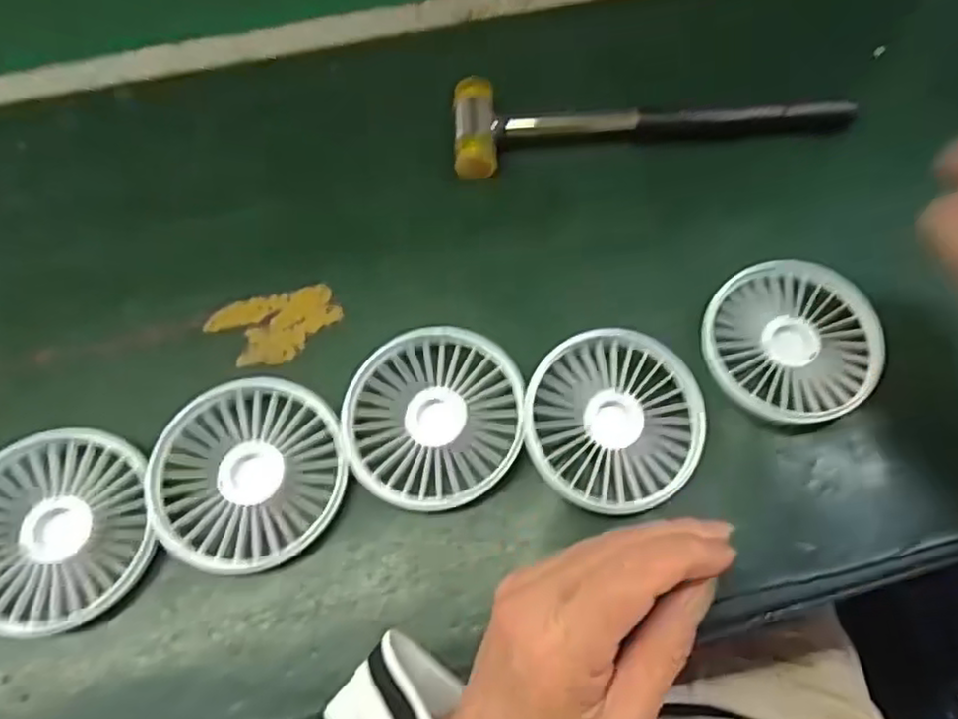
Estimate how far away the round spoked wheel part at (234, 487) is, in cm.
32.2
